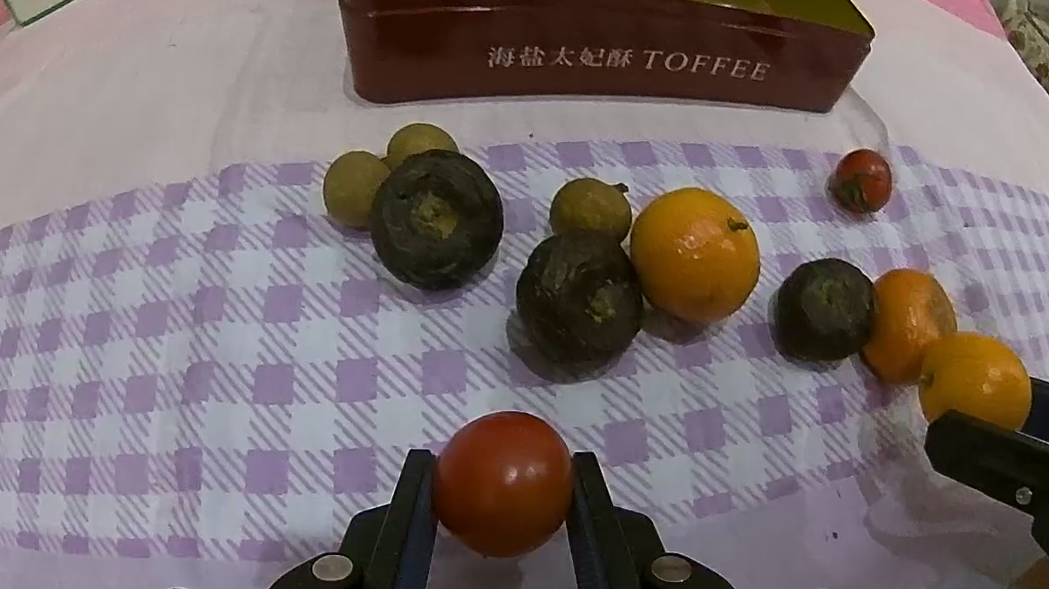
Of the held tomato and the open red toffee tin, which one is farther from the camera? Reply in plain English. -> In terms of distance to the camera, between the open red toffee tin and the held tomato the larger belongs to the open red toffee tin.
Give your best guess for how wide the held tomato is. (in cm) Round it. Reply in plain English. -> Edge to edge, the held tomato spans 3 centimetres.
